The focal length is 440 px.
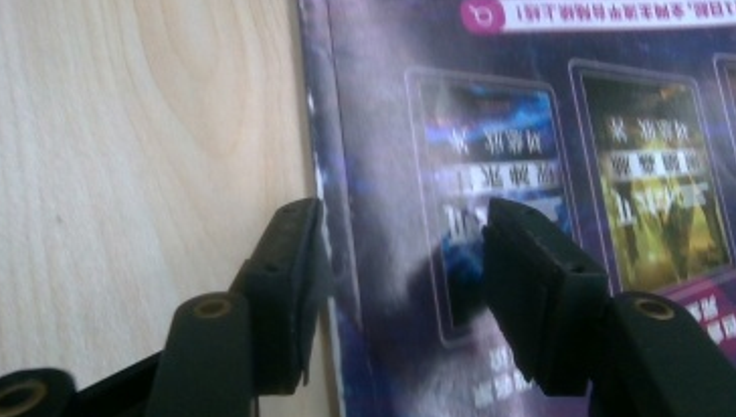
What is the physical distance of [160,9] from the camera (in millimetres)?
117

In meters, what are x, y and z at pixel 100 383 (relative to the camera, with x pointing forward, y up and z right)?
(0.060, -0.024, -0.037)

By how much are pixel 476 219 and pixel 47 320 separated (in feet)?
0.351

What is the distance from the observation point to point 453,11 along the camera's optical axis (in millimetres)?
125

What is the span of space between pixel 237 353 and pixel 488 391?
0.075 m

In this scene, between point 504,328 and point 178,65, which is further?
point 178,65

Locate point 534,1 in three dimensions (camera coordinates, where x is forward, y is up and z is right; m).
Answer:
(0.129, 0.061, 0.049)

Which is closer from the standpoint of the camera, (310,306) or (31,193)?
(310,306)

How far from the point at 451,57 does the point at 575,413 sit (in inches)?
3.60

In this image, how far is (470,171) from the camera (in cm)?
11.7

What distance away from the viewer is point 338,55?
4.67 inches

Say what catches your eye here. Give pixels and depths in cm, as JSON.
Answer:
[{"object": "cover", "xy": [542, 112], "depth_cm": 12.3}]

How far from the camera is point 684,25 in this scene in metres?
0.135

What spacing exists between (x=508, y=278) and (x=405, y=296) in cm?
3.3

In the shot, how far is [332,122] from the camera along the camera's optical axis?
0.115 metres

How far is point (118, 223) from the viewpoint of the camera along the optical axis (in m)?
0.108

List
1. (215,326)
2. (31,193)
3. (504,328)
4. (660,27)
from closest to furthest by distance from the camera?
1. (215,326)
2. (504,328)
3. (31,193)
4. (660,27)

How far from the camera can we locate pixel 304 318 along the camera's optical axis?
7.5 centimetres
